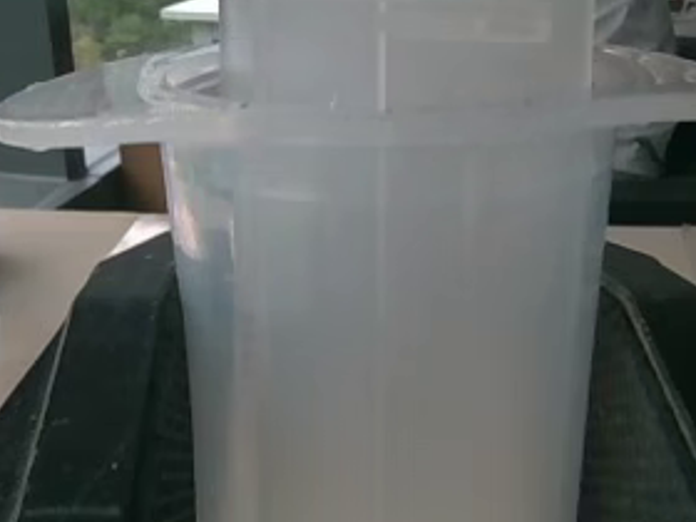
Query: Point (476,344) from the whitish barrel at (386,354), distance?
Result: 0.7 centimeters.
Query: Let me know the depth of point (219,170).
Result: 7.4 centimeters.
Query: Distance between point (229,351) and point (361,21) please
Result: 2.8 centimeters.
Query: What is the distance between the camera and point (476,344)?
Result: 7.5 centimeters.
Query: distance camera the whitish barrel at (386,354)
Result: 7.4 centimeters.
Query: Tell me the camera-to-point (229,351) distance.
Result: 7.7 centimeters.
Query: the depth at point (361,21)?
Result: 6.7 centimeters.
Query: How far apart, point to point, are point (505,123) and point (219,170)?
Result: 2.1 centimeters.
